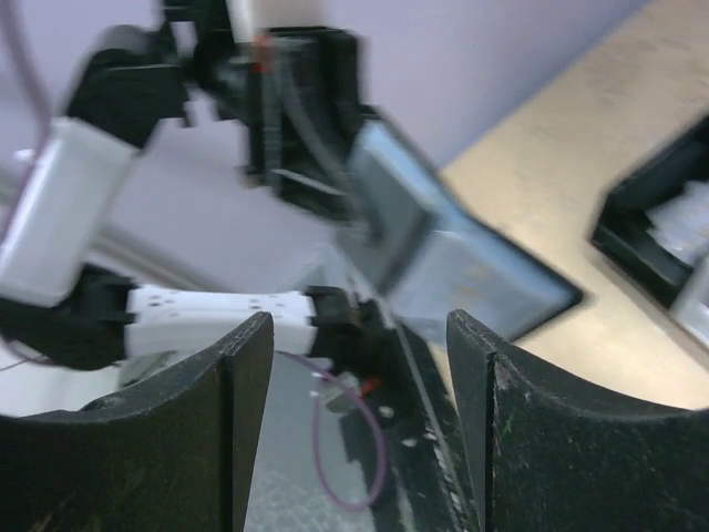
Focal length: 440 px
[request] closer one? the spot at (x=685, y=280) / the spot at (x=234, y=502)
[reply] Should be the spot at (x=234, y=502).
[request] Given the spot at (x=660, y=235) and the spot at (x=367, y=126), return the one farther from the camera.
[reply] The spot at (x=660, y=235) lies farther out.
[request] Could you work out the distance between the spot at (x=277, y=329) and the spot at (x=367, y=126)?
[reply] About 309 mm, straight-line.
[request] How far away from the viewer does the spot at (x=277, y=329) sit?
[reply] The depth is 496 mm.
